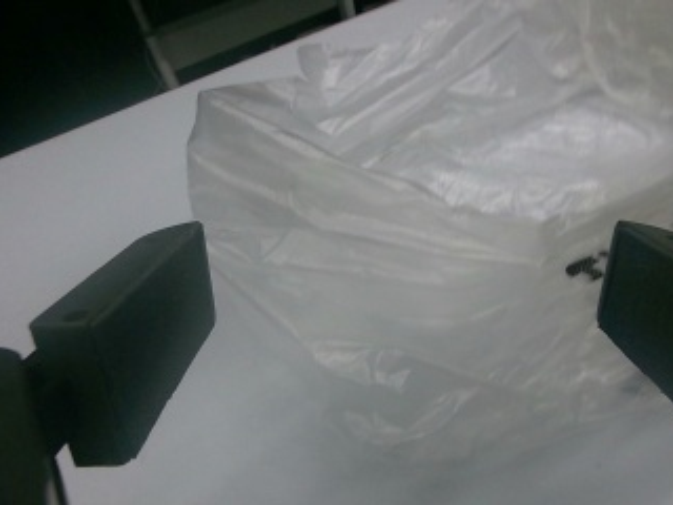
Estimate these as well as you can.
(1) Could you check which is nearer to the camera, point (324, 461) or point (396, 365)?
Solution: point (396, 365)
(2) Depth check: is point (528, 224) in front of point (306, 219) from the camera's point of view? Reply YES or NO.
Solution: YES
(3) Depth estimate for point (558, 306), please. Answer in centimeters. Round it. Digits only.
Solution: 17
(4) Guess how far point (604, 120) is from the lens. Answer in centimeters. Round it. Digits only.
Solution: 28
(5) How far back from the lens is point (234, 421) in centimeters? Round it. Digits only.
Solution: 20
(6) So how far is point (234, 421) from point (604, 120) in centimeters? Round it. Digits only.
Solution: 28
